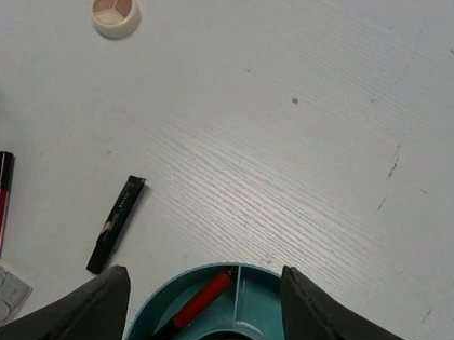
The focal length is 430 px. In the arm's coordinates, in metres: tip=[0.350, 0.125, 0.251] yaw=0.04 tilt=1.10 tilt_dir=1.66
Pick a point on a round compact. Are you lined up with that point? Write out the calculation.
Round compact: at (115, 7)
Where the gripper would land, going straight down: (232, 298)
Gap right in the image ≈ -0.125 m
Gap up in the image ≈ 0.295 m
Image right, in the arm's axes = (cos(yaw), sin(yaw)) = (cos(0.04), sin(0.04)) = (0.999, 0.040)
Image up, in the arm's axes = (-sin(yaw), cos(yaw)) = (-0.040, 0.999)
Move = gap right * image right + gap up * image up = -0.125 * (0.999, 0.040) + 0.295 * (-0.040, 0.999) = (-0.137, 0.290) m
New position = tip + move = (0.350, 0.125) + (-0.137, 0.290) = (0.213, 0.415) m
Length of the move = sqrt((-0.137)^2 + 0.290^2) = 0.321 m
Lined up (within 0.02 m)? 0.321 >= 0.02, so no
